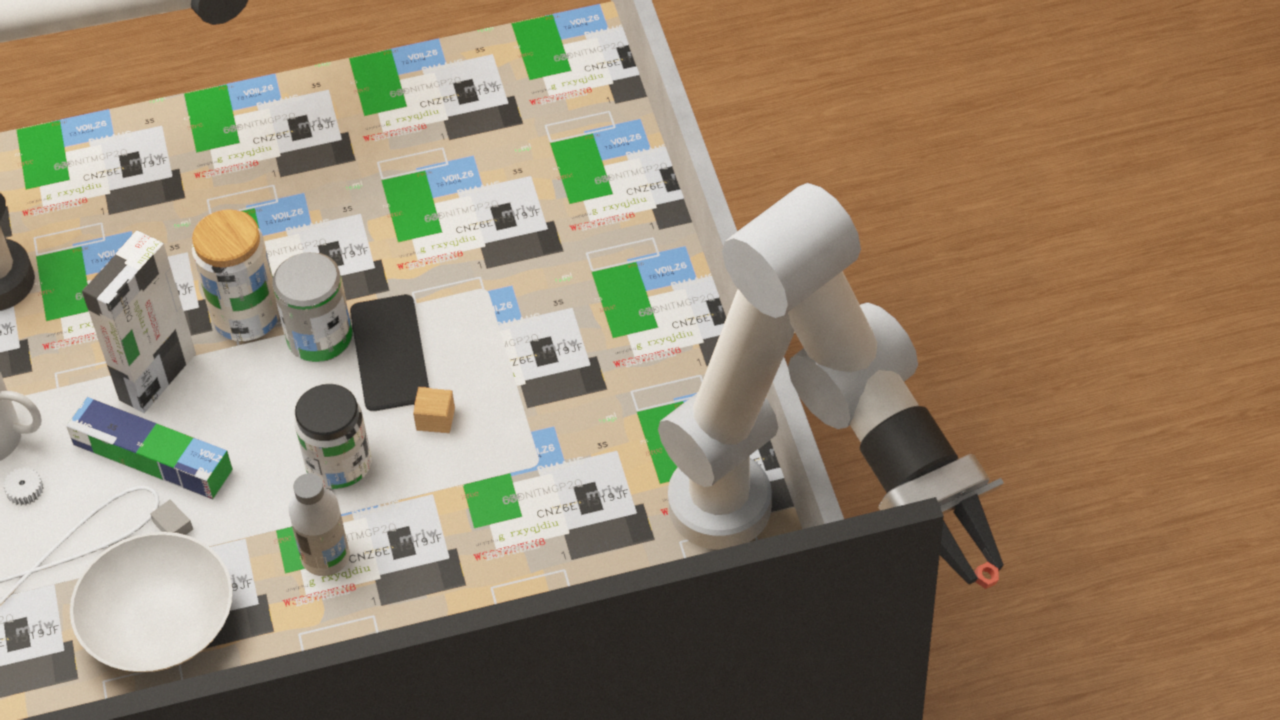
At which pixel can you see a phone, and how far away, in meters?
(388,351), 2.848 meters

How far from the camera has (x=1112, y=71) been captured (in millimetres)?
4005

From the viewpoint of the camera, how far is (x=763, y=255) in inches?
86.71

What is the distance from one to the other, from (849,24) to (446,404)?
1.537m

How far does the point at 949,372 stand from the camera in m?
3.671

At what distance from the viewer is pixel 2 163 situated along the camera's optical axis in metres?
3.047

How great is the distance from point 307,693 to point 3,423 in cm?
80.6

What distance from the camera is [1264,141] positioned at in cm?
390.8

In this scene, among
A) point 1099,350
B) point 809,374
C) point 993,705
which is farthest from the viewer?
point 1099,350

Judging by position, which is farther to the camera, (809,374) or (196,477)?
(196,477)

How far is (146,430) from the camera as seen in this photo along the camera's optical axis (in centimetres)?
276.0

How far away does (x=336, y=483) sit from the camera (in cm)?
273.6

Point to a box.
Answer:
[139, 321]

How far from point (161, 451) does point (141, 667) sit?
255 millimetres

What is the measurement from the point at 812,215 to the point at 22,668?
984mm

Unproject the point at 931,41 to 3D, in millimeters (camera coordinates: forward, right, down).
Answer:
(4057, 459, -501)

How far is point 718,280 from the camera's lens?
2867 millimetres

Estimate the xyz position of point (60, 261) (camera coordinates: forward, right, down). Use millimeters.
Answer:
(2954, -664, -113)

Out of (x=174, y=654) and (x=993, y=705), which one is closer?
(x=174, y=654)
